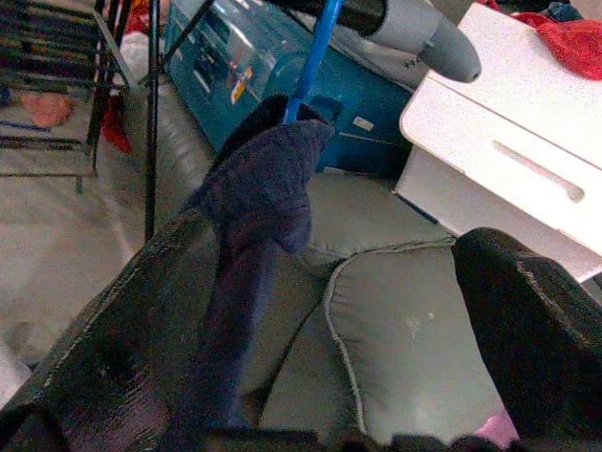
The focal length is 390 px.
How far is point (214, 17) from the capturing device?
0.715 meters

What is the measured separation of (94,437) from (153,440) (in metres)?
0.013

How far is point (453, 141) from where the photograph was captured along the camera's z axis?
21.34 inches

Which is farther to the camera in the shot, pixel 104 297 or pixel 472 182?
pixel 472 182

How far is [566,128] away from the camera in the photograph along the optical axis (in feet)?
1.622

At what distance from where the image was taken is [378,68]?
67.5 cm

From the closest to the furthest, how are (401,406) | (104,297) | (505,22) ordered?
(104,297), (401,406), (505,22)

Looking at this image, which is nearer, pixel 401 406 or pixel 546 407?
pixel 546 407

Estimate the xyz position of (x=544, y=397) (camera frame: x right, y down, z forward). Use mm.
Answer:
(43, 30, 68)

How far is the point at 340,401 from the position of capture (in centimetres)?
49.6

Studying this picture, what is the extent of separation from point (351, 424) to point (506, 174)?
38.4 cm

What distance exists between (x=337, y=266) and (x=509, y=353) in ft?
1.473

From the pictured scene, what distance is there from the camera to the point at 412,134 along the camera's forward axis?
563mm

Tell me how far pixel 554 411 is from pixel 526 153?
1.730 feet

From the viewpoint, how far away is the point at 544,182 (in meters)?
0.505

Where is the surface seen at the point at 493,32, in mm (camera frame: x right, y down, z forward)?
(265, -266, 527)

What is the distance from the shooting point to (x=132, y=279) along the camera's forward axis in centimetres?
6.8
